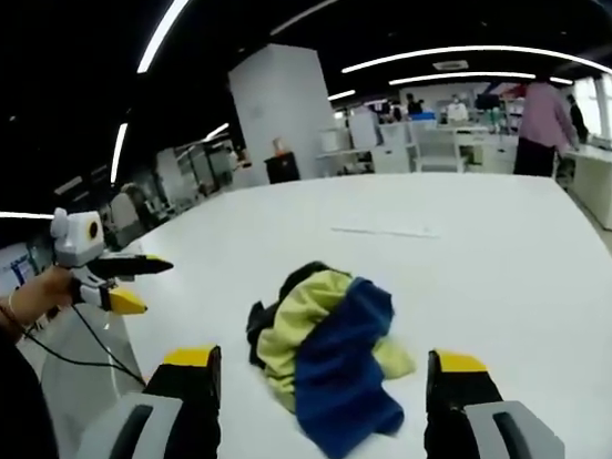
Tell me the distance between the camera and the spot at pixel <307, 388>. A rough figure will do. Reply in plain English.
That's 21 centimeters.

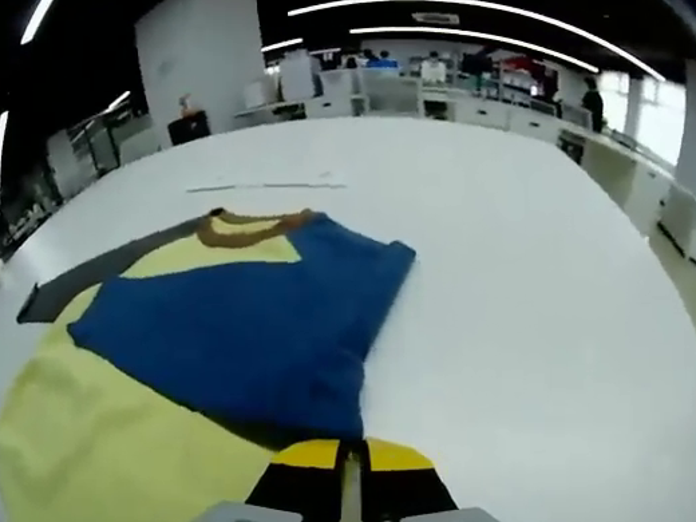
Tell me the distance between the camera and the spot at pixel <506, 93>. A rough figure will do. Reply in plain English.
That's 398 centimeters.

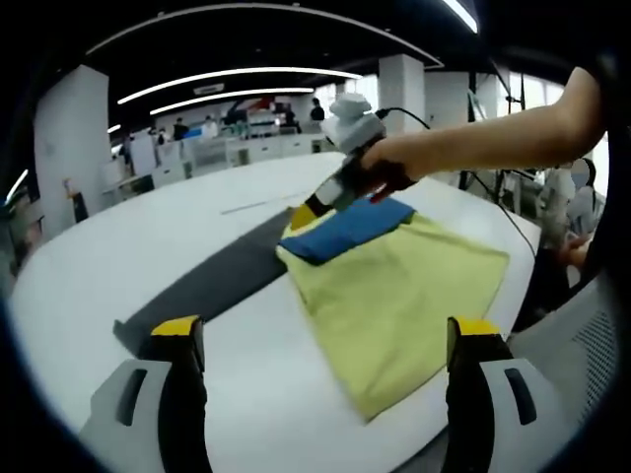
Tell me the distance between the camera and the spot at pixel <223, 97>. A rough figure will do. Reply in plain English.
That's 492 centimeters.

